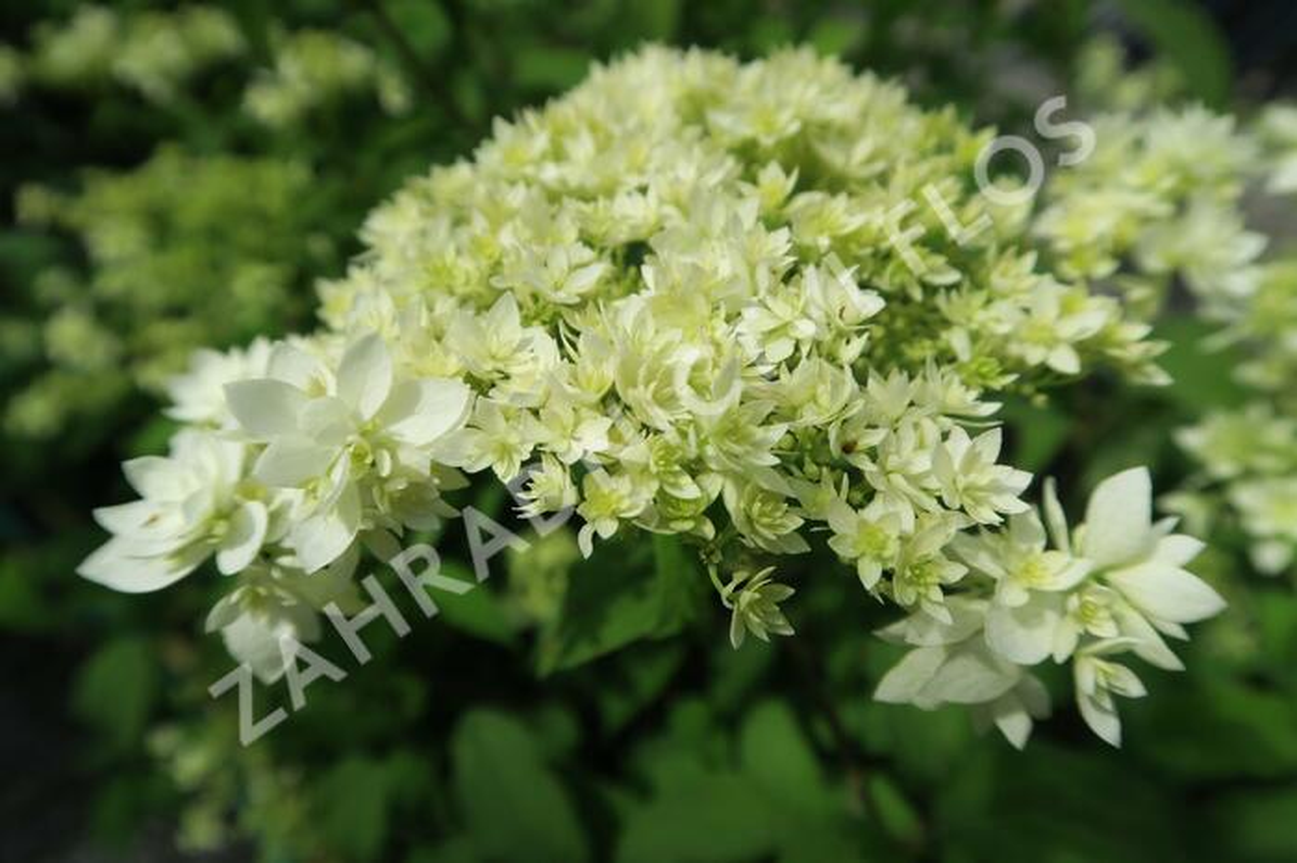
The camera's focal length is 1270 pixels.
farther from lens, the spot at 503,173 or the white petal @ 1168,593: spot at 503,173
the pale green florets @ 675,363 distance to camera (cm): 16.2
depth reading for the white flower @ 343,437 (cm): 16.2
